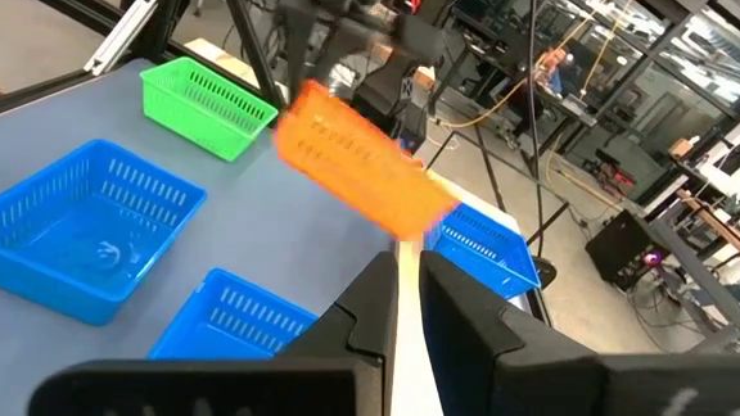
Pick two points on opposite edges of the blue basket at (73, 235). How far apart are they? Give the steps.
Real size ≈ 14.9 cm
Edges: (20, 294), (129, 151)
Size in pixels = √((129 - 20)² + (294 - 151)²) = 180 px
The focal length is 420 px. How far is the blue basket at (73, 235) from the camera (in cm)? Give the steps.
Distance from the camera = focal length · real size / size in pixels = 420 · 14.9 / 180 = 34.8 cm
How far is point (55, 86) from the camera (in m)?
0.49
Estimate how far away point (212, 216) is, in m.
0.47
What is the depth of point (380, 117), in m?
0.65
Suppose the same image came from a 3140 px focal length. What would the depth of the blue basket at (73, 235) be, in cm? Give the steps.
Distance from the camera = focal length · real size / size in pixels = 3140 · 14.9 / 180 = 259.9 cm
